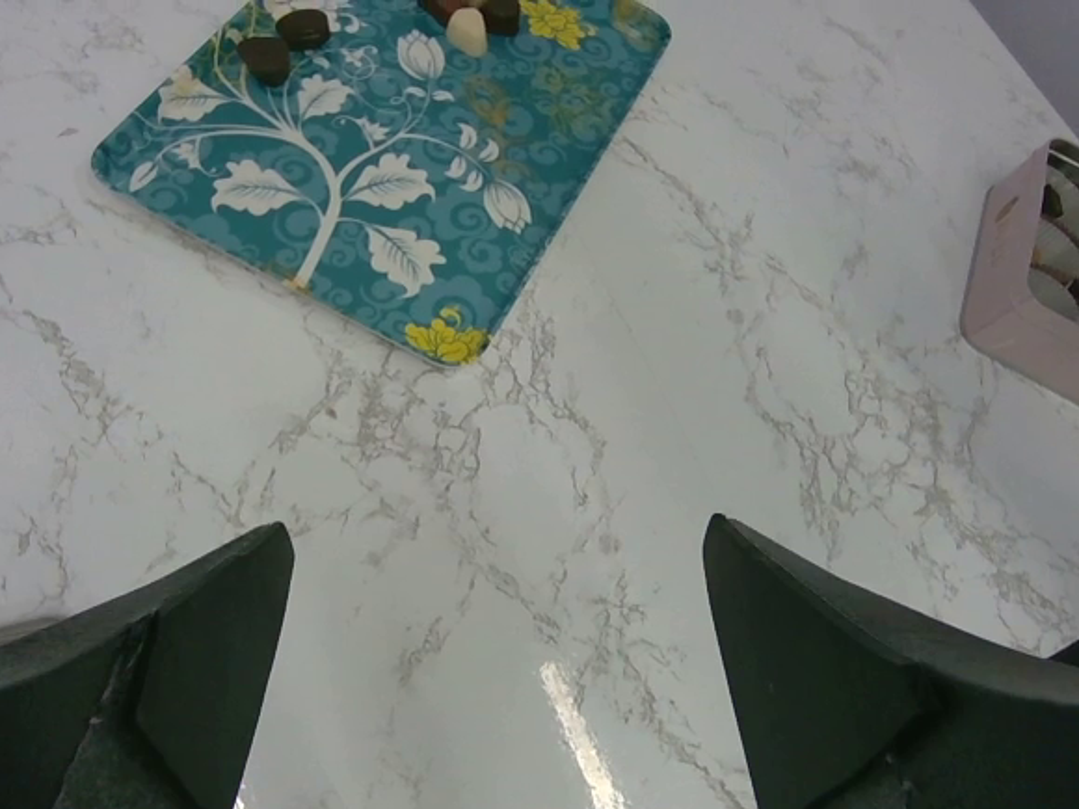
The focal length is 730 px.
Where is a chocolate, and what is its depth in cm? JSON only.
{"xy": [302, 28], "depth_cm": 49.4}
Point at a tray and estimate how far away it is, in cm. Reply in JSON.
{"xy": [402, 181], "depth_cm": 48.2}
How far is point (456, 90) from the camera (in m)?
0.521
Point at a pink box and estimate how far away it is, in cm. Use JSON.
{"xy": [1035, 335], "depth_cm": 50.3}
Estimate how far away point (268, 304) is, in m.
0.435
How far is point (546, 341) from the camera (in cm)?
46.4
